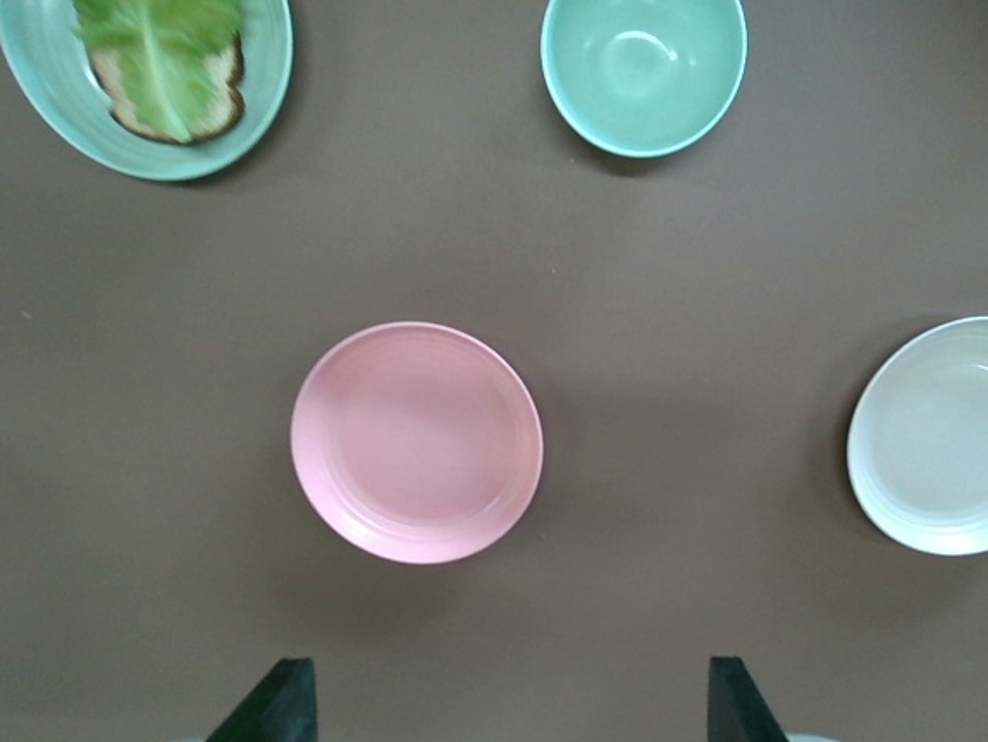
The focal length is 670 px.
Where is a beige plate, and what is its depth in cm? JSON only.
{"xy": [973, 434], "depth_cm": 54.3}
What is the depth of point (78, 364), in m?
0.533
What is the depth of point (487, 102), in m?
0.487
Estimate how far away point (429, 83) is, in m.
0.484
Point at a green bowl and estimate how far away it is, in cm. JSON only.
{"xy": [644, 69], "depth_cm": 47.2}
